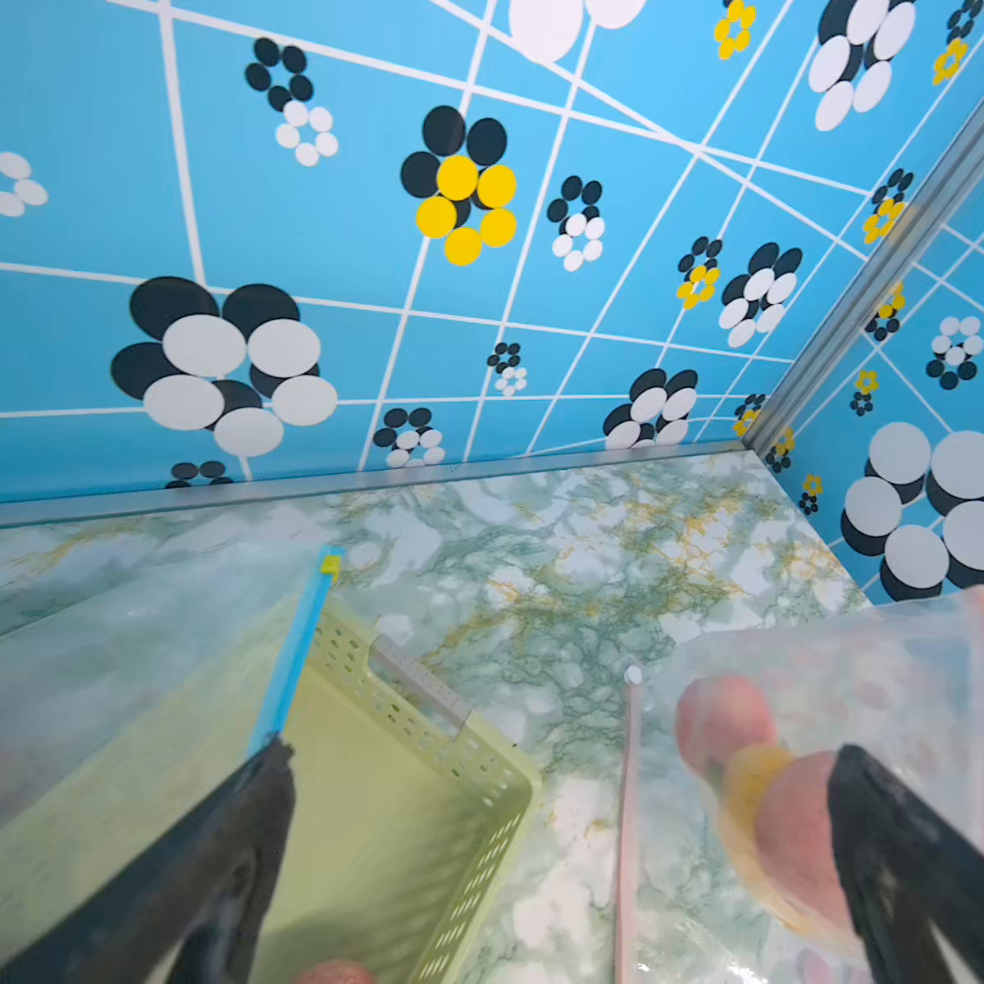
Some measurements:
Only counting the approach direction, the basket near (413, 794) is forward of the fingertip plane by 19.4 centimetres.
The in-plane displacement between the gripper axis and the basket near (413, 794) amounts to 10.0 centimetres to the left and 29.4 centimetres down.
